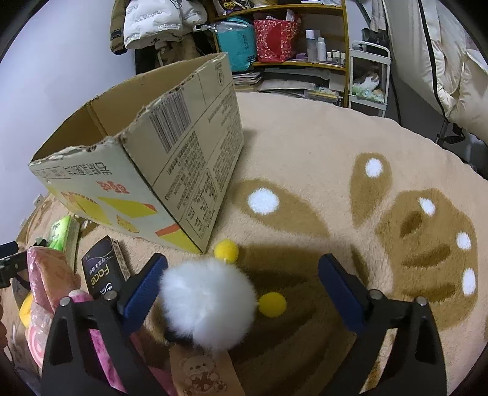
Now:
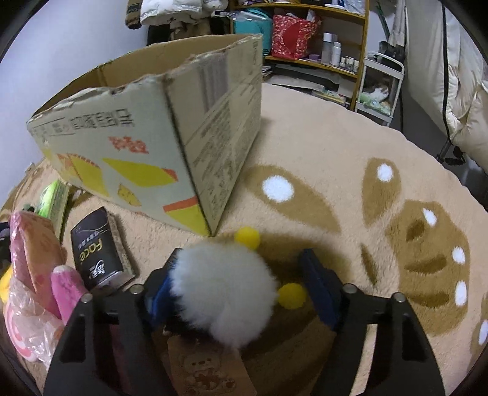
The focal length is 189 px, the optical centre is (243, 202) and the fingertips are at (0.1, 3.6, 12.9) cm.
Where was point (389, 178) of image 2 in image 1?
[378, 173]
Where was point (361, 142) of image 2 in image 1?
[349, 139]
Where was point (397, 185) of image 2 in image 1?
[387, 179]
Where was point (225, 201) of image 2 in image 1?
[213, 220]
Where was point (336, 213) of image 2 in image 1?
[323, 217]
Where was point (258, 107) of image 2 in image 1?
[236, 123]
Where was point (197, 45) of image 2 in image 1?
[168, 75]
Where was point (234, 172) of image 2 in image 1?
[219, 191]
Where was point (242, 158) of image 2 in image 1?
[227, 176]
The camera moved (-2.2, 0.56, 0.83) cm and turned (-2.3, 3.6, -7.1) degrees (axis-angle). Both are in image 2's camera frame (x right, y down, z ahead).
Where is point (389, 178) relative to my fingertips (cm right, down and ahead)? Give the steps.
In image 1: (378, 173)
Lens distortion: too large to triangulate
Depth ~ 14.6 cm
Right of the camera ~ 14.7 cm
Down from the camera ~ -2.4 cm
From the fingertips = (right, down, depth) - fingertips = (14.7, -2.4, 14.6) - (0.1, 3.6, 12.9) = (14.6, -6.0, 1.7) cm
If I closed now, would that point be between the fingertips? no
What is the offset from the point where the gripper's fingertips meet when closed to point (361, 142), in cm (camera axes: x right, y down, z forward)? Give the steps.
In image 1: (349, 139)
Lens distortion: too large to triangulate
Depth ~ 21.2 cm
Right of the camera ~ 16.2 cm
Down from the camera ~ -8.2 cm
From the fingertips = (right, down, depth) - fingertips = (16.2, -8.2, 21.2) - (0.1, 3.6, 12.9) = (16.1, -11.8, 8.3) cm
If I closed now, would that point be between the fingertips? no
